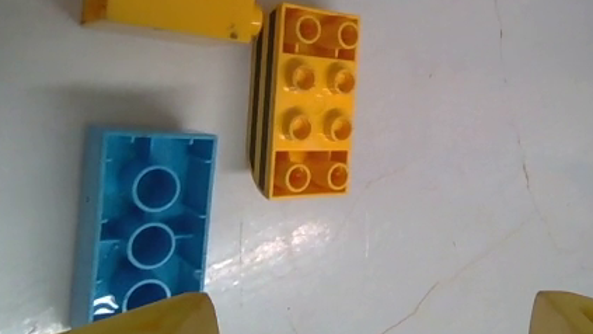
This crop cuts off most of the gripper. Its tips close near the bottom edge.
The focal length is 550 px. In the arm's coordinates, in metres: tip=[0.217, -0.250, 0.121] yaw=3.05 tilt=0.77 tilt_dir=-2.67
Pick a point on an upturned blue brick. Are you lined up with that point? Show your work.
Upturned blue brick: at (146, 226)
Spot straight below the gripper: (188, 225)
Gap right in the image ≈ -0.011 m
Gap up in the image ≈ 0.002 m
Image right, in the arm's axes = (cos(yaw), sin(yaw)) = (cos(3.05), sin(3.05)) = (-0.996, 0.091)
Image up, in the arm's axes = (-sin(yaw), cos(yaw)) = (-0.091, -0.996)
Move = gap right · image right + gap up · image up = -0.011 · (-0.996, 0.091) + 0.002 · (-0.091, -0.996) = (0.011, -0.003) m
Goal = tip + move = (0.217, -0.250) + (0.011, -0.003) = (0.228, -0.253) m
Length of the move = √(0.011² + (-0.003)²) = 0.011 m
Lined up (within 0.02 m)? 0.011 < 0.02, so yes
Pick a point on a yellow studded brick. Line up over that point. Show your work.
Yellow studded brick: at (309, 103)
Spot straight below the gripper: (188, 225)
Gap right in the image ≈ 0.043 m
Gap up in the image ≈ 0.033 m
Image right, in the arm's axes = (cos(yaw), sin(yaw)) = (cos(3.05), sin(3.05)) = (-0.996, 0.091)
Image up, in the arm's axes = (-sin(yaw), cos(yaw)) = (-0.091, -0.996)
Move = gap right · image right + gap up · image up = 0.043 · (-0.996, 0.091) + 0.033 · (-0.091, -0.996) = (-0.046, -0.029) m
Goal = tip + move = (0.217, -0.250) + (-0.046, -0.029) = (0.171, -0.279) m
Length of the move = √((-0.046)² + (-0.029)²) = 0.054 m
Lined up before the move (within 0.02 m)? 0.054 ≥ 0.02, so no
